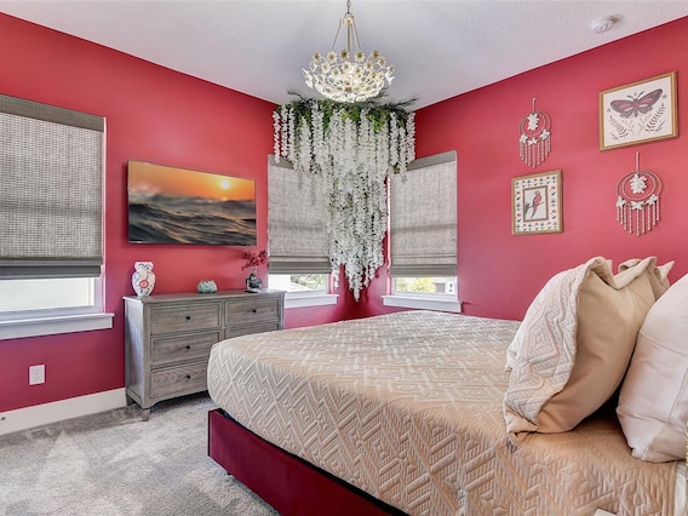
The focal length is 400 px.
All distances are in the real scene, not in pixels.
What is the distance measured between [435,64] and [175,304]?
9.39 feet

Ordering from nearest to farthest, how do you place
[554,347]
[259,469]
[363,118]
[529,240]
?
1. [554,347]
2. [259,469]
3. [529,240]
4. [363,118]

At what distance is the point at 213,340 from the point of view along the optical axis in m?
3.19

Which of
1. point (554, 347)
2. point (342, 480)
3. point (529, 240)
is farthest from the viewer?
point (529, 240)

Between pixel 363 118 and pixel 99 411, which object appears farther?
pixel 363 118

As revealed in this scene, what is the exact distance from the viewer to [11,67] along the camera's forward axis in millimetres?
2727

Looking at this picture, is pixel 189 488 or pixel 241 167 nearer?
pixel 189 488

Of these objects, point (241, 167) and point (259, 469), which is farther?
point (241, 167)

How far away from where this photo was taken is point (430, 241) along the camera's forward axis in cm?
419

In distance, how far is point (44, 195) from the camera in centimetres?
279

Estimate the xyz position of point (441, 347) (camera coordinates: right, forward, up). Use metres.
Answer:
(0.50, 2.04, -0.46)

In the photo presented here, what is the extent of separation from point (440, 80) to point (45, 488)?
4.01 m

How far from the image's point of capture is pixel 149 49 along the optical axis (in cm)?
314

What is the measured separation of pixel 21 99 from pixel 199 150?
49.8 inches

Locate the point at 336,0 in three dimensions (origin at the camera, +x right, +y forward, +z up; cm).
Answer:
(-5, 254, 164)

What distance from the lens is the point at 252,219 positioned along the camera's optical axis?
3.89 metres

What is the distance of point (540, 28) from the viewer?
2822mm

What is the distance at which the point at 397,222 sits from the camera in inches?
177

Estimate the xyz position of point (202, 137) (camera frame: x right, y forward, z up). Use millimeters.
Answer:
(-1293, 3667, 1105)

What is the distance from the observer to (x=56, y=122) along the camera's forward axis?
2849 mm

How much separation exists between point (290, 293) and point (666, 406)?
366 cm

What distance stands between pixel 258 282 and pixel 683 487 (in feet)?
10.8

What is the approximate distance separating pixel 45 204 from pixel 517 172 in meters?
3.73
